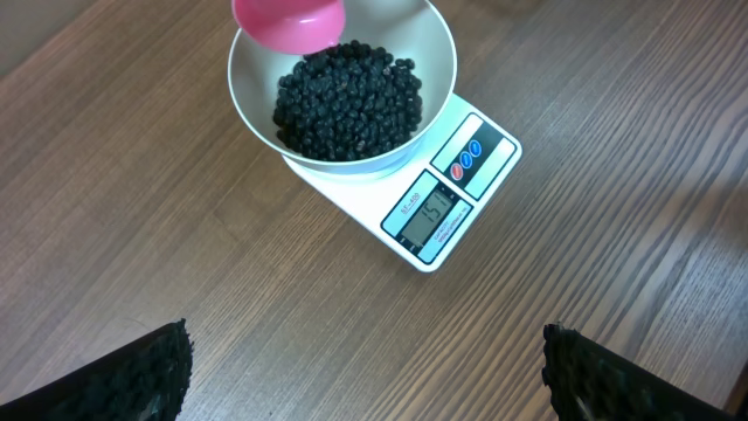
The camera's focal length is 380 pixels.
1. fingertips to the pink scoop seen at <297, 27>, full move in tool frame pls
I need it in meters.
Left: 0.055m, up: 0.072m and forward: 0.227m
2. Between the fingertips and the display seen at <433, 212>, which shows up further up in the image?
The display seen at <433, 212>
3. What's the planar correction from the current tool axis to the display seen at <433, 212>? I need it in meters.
Right: 0.050m and down: 0.075m
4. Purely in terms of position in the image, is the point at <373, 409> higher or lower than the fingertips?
Lower
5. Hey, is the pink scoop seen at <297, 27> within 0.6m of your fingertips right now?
Yes
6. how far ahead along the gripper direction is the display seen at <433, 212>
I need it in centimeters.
22.8cm
